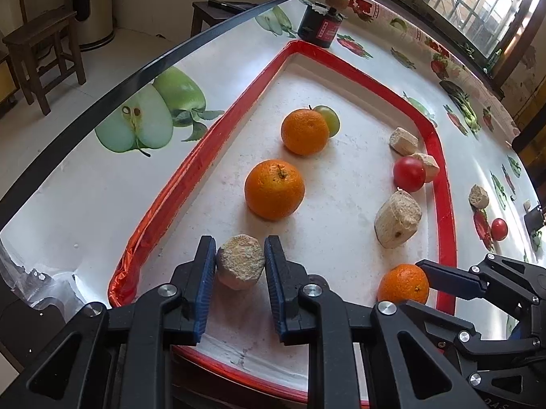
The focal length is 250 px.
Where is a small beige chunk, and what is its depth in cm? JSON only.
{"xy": [240, 266], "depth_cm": 11.1}
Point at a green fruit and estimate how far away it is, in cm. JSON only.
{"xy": [329, 119], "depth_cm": 19.0}
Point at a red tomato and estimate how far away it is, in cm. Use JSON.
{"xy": [409, 173], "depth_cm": 17.9}
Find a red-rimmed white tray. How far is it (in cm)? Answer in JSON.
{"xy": [211, 140], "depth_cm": 14.3}
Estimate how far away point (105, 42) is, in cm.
147.0
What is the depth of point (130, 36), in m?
1.585
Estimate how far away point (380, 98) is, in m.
0.254
